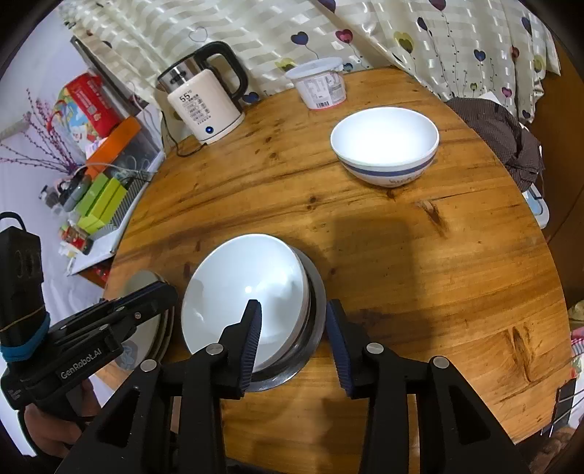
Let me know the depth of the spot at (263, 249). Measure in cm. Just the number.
17.1
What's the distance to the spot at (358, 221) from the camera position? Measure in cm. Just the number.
22.0
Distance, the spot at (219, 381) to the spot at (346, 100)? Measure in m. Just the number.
0.478
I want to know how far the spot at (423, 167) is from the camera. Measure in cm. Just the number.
16.6
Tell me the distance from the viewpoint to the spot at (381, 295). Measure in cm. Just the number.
17.4
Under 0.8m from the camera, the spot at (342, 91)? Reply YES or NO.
YES
